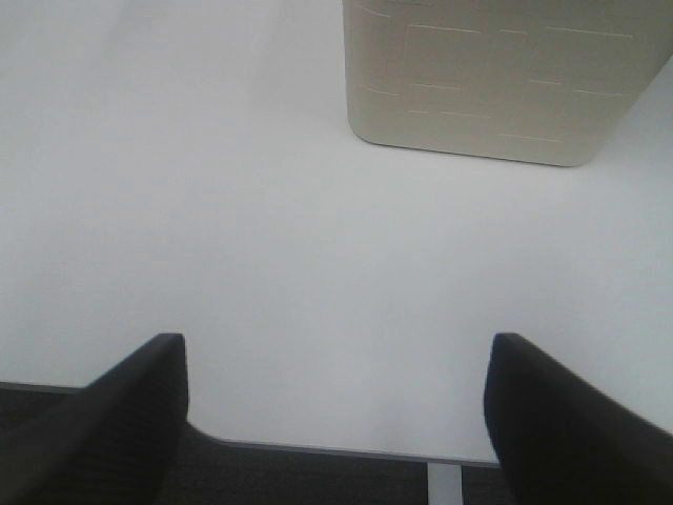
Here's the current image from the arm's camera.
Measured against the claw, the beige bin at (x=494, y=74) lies right.
